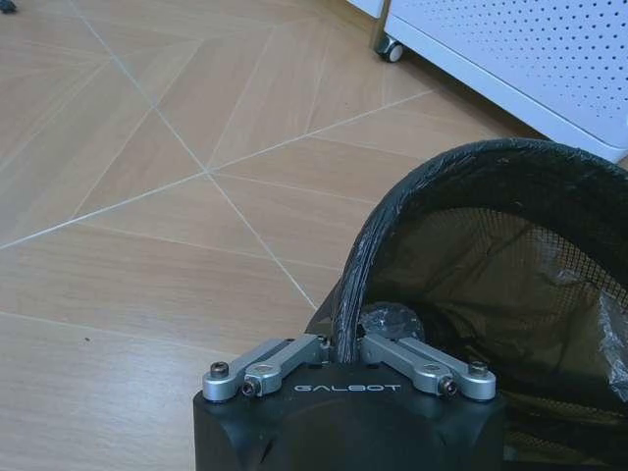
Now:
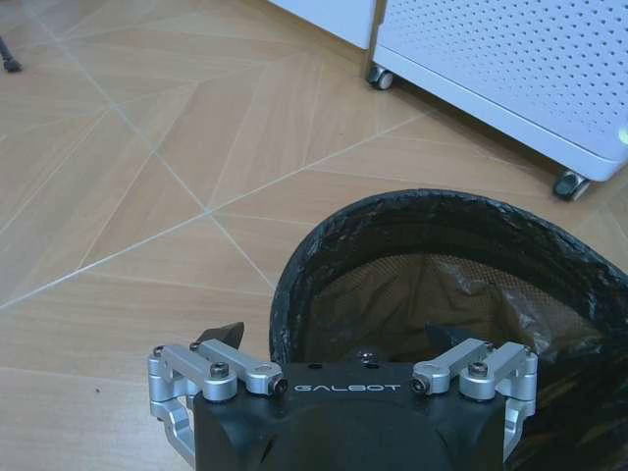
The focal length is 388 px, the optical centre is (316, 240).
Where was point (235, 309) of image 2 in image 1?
[231, 269]
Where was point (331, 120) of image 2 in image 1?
[337, 89]
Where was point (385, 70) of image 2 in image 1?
[395, 41]
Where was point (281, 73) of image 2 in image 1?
[288, 37]
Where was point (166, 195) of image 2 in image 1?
[164, 152]
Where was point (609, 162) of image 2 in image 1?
[613, 149]
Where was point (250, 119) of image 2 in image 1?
[255, 81]
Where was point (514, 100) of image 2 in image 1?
[525, 80]
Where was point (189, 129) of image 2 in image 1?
[191, 87]
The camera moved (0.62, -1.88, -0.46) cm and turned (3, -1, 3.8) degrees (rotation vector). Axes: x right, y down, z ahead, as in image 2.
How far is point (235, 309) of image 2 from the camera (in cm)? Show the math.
In image 1: (231, 269)
Lens distortion: small
Corrected for the turn = (231, 269) rotated by (-3, 1, -3.8) degrees = (240, 295)
Shift in y = 295 − 309 = -14 px
Pixels from centre = 295 − 240 = 55 px
Depth = (focal length × move down − pixels from centre × move ahead) / shift = (388 × (-1.88) − 55 × (-0.46)) / (-14) = (-729.44 − (-25.3)) / (-14) = -704.14 / (-14) = 50.3 cm
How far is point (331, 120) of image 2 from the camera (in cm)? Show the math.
In image 1: (337, 89)
Lens distortion: small
Corrected for the turn = (337, 89) rotated by (-3, 1, -3.8) degrees = (334, 111)
Shift in y = 111 − 120 = -9 px, too small to triangulate
Estimated depth ≈ 82.1 cm
